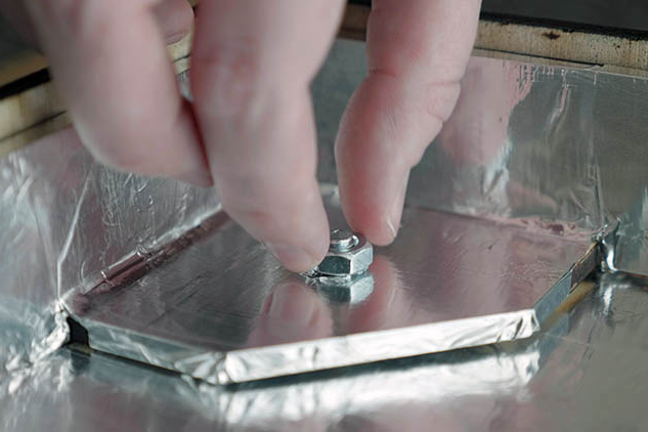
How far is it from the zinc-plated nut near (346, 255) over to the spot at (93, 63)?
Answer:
7.8 centimetres.
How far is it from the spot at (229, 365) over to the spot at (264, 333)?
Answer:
1.0 centimetres.
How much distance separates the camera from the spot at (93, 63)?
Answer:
21.5 centimetres.
